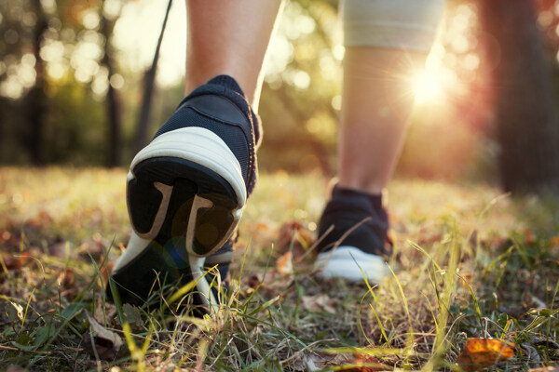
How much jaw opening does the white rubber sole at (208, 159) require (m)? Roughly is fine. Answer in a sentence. Width-wise, the white rubber sole at (208, 159) comes in at 0.09 meters.
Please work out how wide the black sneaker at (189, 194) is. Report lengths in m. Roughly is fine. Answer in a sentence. The estimated width of the black sneaker at (189, 194) is 0.09 meters.
